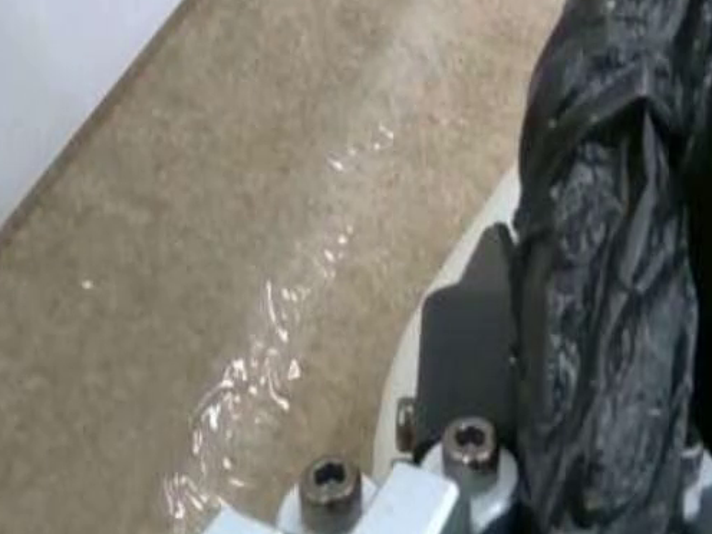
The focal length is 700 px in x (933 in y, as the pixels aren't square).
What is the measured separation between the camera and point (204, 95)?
529 millimetres

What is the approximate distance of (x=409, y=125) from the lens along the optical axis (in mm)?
542

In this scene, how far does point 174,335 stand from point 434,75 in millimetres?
269

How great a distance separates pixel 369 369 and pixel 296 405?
0.157 feet

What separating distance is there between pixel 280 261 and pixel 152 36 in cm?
16.3

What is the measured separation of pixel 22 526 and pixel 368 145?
0.284 meters

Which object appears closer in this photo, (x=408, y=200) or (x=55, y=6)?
(x=55, y=6)

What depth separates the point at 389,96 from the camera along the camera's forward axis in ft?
1.823

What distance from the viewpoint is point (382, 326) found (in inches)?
17.70

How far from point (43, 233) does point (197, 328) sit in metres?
0.103

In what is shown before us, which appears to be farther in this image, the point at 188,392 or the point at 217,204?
the point at 217,204

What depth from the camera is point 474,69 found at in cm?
58.6

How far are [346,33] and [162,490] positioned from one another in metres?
0.321

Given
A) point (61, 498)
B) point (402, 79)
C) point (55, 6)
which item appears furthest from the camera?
point (402, 79)

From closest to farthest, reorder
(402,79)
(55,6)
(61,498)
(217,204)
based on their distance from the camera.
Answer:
(61,498) → (55,6) → (217,204) → (402,79)

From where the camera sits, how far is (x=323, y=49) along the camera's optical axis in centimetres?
57.1

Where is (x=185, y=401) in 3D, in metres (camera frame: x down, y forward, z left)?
(0.056, 0.410, 0.093)

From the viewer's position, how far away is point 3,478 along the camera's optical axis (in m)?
0.378

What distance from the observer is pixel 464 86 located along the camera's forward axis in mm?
574

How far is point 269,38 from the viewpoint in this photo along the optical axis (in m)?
0.570

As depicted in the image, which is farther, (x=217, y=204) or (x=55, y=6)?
(x=217, y=204)

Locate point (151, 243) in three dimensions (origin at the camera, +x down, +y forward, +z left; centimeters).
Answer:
(-1.1, 46.0, 12.4)

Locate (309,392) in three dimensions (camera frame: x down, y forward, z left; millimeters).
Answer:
(55, 421, 26)
